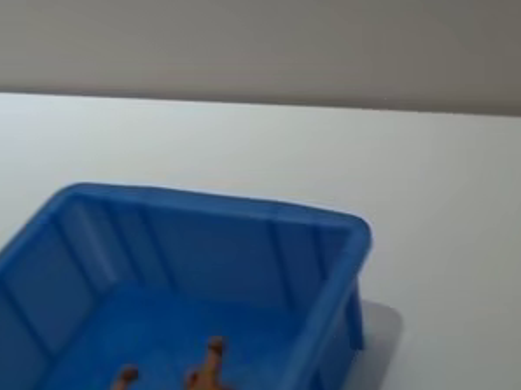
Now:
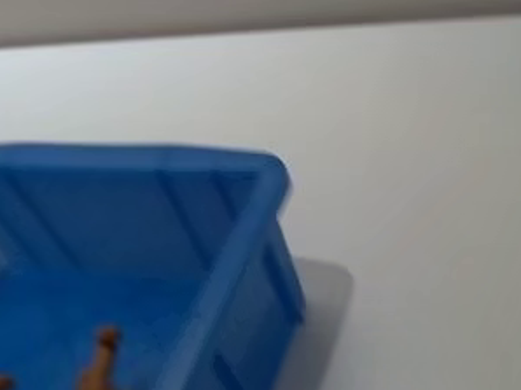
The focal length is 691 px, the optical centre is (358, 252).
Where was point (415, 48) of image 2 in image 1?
[457, 135]
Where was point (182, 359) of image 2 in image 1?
[297, 363]
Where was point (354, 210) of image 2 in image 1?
[404, 265]
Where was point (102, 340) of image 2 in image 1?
[212, 346]
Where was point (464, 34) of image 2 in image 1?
[498, 128]
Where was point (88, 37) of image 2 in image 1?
[174, 94]
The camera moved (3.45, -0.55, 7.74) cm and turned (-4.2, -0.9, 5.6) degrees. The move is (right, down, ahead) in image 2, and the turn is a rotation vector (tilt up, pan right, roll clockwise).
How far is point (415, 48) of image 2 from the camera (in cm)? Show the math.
In image 1: (457, 135)
Lens distortion: small
Without the rotation = (457, 135) rotated by (4.2, 0.9, -5.6) degrees = (455, 72)
Parallax in x = 455 − 415 = 40 px
Pixels from centre = 455 − 358 = 97 px
Depth = (focal length × move right − pixels from centre × move ahead) / parallax = (691 × 3.45 − 97 × 7.74) / 40 = (2383.95 − 750.78) / 40 = 1633.17 / 40 = 40.8 cm
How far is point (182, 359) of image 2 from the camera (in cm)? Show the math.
In image 1: (297, 363)
Lens distortion: small
Without the rotation = (297, 363) rotated by (4.2, 0.9, -5.6) degrees = (317, 316)
Parallax in x = 317 − 182 = 135 px
Pixels from centre = 317 − 358 = -41 px
Depth = (focal length × move right − pixels from centre × move ahead) / parallax = (691 × 3.45 − (-41) × 7.74) / 135 = (2383.95 − (-317.34)) / 135 = 2701.29 / 135 = 20.0 cm
